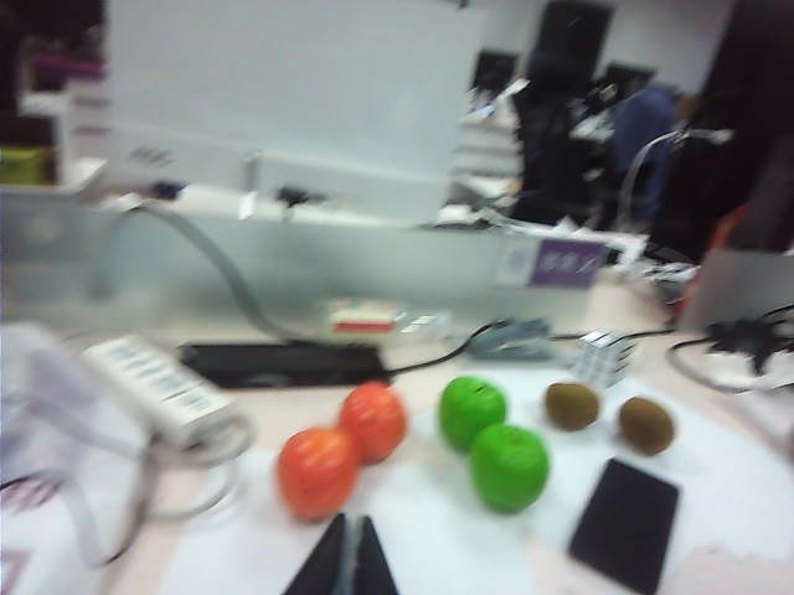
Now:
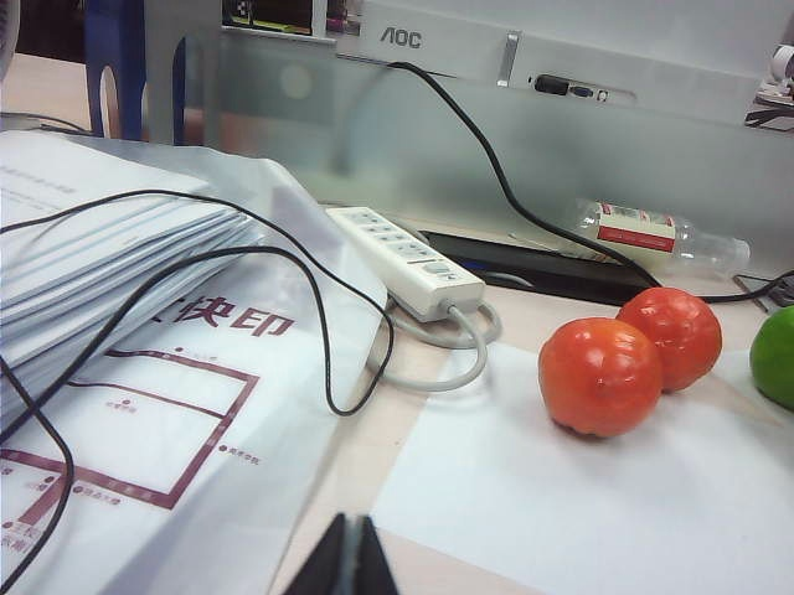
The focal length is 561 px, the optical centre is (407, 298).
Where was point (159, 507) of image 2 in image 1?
out of view
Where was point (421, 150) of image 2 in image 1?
[176, 274]
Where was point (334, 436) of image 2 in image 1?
[102, 584]
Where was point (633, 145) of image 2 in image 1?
[354, 251]
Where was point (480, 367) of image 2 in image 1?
[229, 484]
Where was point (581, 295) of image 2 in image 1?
[325, 383]
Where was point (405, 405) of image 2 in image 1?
[166, 535]
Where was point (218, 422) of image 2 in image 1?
out of view
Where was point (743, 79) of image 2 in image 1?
[435, 183]
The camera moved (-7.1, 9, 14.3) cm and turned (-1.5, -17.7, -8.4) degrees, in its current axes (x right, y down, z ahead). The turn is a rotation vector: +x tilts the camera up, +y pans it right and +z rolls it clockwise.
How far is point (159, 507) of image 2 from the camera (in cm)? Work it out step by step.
Match in image 1: out of view, so can't triangulate
Depth by eye ≈ 24.9 cm
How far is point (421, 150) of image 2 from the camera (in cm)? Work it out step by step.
Match in image 1: (176, 274)
Lens distortion: small
With the camera's turn undone = (176, 274) rotated by (1.5, 17.7, 8.4) degrees = (367, 242)
Shift in y = 242 - 150 = 92 px
Pixels from centre = 242 - 298 = -56 px
Depth = (focal length · move down - pixels from centre · move ahead) / shift = (561 · 9 - (-56) · 14.3) / 92 = (5049 - (-800.8)) / 92 = 5849.8 / 92 = 63.6 cm
